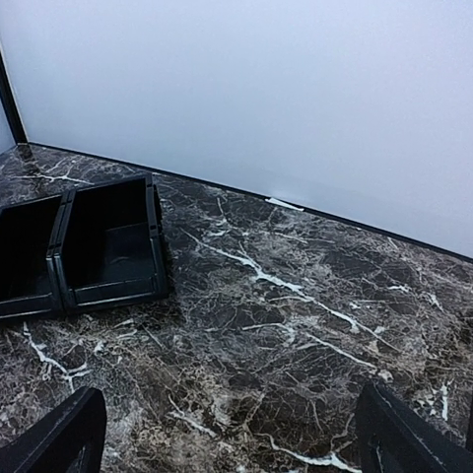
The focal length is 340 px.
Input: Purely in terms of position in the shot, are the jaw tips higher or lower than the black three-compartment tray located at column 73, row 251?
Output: In the shot, the jaw tips appear lower than the black three-compartment tray located at column 73, row 251.
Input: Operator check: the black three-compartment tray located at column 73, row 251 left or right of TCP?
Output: Left for the black three-compartment tray located at column 73, row 251.
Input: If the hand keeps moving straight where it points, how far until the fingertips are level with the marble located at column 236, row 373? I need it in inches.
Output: It's 6.4 inches.
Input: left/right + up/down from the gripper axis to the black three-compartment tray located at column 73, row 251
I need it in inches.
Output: It's 7.6 inches to the left and 3.7 inches down.
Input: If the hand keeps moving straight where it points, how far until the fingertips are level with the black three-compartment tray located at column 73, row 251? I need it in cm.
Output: Roughly 27.7 centimeters.
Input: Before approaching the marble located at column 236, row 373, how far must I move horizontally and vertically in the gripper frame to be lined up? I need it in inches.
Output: The alignment correction needed for the marble located at column 236, row 373 in the gripper's own frame is 0.3 inches to the right and 6.6 inches down.
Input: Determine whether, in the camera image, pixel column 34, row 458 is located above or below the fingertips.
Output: Pixel column 34, row 458 appears below the fingertips in the camera image.
